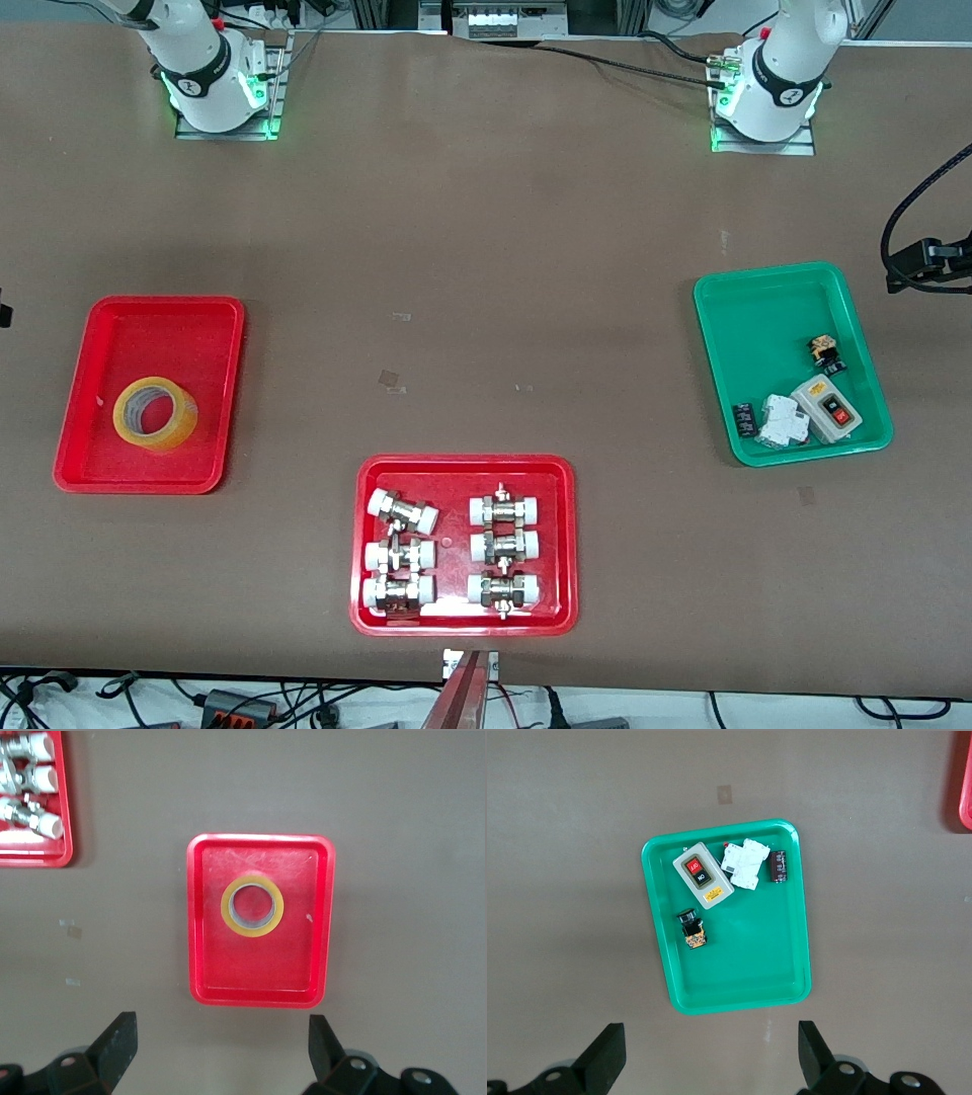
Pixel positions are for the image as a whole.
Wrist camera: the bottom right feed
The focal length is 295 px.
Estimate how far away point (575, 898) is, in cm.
53.9
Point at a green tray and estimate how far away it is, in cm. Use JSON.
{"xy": [727, 916], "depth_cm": 53.6}
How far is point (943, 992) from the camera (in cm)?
56.1
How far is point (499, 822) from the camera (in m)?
0.511
